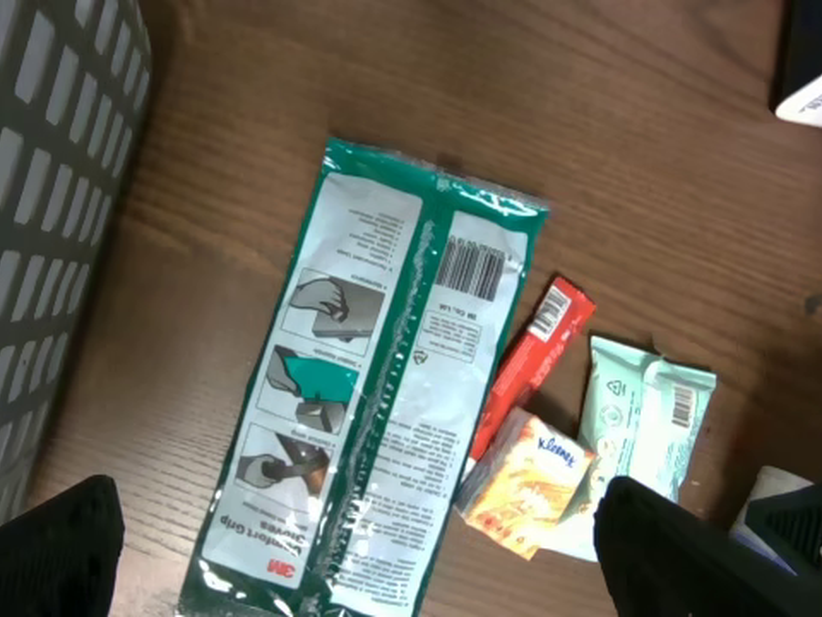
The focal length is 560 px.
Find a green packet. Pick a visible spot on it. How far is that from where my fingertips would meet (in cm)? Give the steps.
Where the fingertips would meet: at (352, 506), depth ≈ 9.5 cm
Green packet: at (411, 257), depth ≈ 32.6 cm
Forward = object depth - fingertip depth = 32.6 - 9.5 = 23.1 cm
Right of the fingertips ≈ 3.3 cm
Down from the fingertips ≈ -6.3 cm
Total distance = sqrt(forward^2 + right^2 + down^2) = sqrt(23.1^2 + 3.3^2 + (-6.3)^2) = 24.2 cm
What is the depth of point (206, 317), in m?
0.334
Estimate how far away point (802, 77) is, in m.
0.341
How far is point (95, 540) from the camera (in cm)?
8.7
